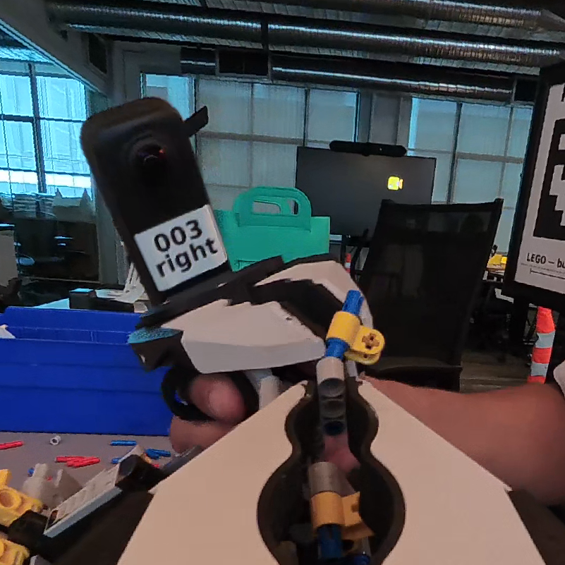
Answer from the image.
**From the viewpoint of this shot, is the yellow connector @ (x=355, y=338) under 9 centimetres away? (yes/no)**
No.

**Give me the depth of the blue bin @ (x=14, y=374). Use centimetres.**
60.0 centimetres.

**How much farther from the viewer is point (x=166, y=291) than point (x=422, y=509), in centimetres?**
21.7 centimetres.

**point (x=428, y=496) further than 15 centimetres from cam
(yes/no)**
No.

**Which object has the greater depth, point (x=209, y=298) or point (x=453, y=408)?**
Point (x=453, y=408).

